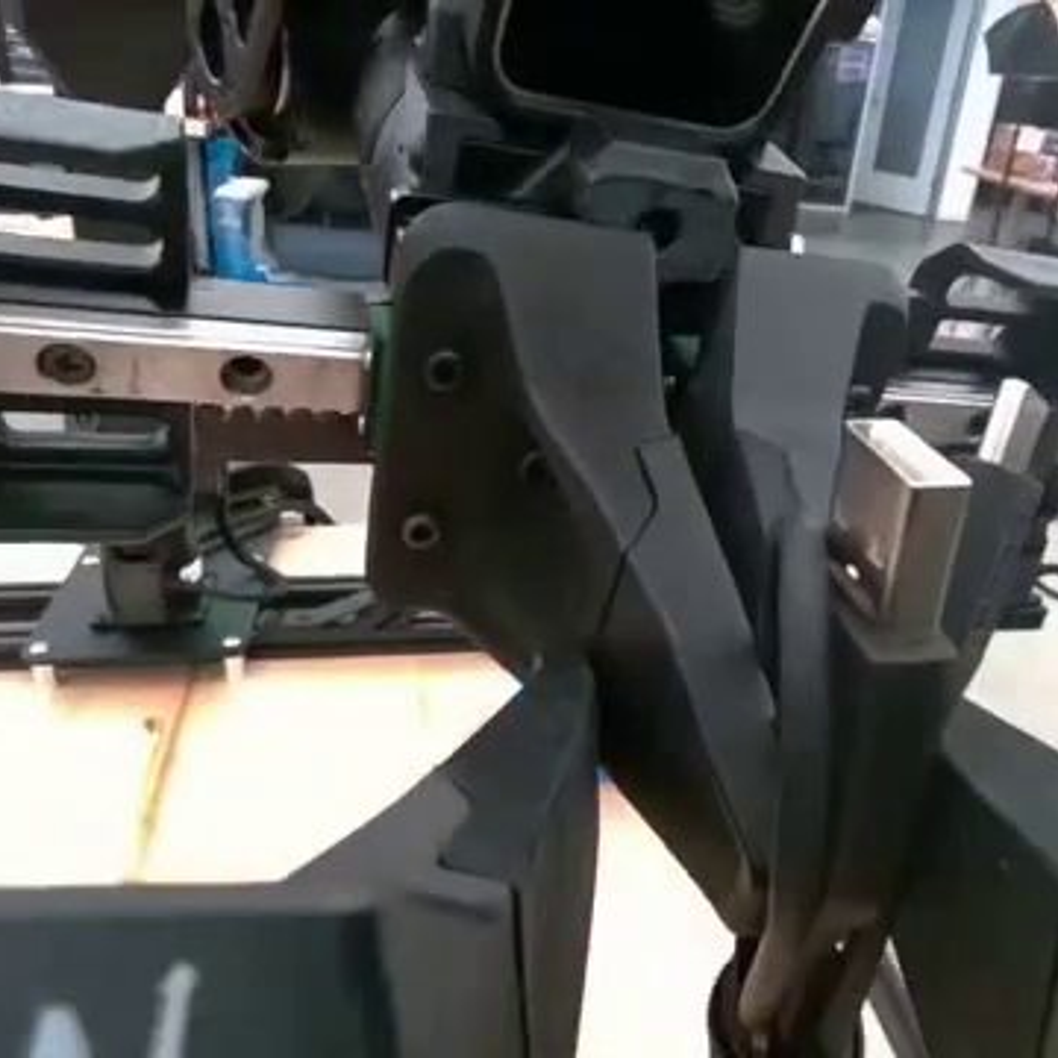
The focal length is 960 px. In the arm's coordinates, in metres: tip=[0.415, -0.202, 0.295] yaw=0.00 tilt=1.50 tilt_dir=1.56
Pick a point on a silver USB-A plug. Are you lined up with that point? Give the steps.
Silver USB-A plug: at (906, 527)
Spot straight below the gripper: (736, 703)
Error right in the picture: about 0.009 m
Error up in the picture: about -0.017 m, after correcting for the viewing angle (in raw pixels, the point is above the landing spot)
Picture right, in the arm's axes = (cos(yaw), sin(yaw)) = (cos(0.00), sin(0.00)) = (1.000, 0.000)
Picture up, in the arm's axes = (-sin(yaw), cos(yaw)) = (0.000, 1.000)
Move = error right * picture right + error up * picture up = 0.009 * (1.000, 0.000) + (-0.017) * (0.000, 1.000) = (0.009, -0.017) m
New position = tip + move = (0.415, -0.202) + (0.009, -0.017) = (0.424, -0.219) m
Distance to move = sqrt(0.009^2 + (-0.017)^2) = 0.019 m
Lined up (within 0.02 m)? 0.019 < 0.02, so yes
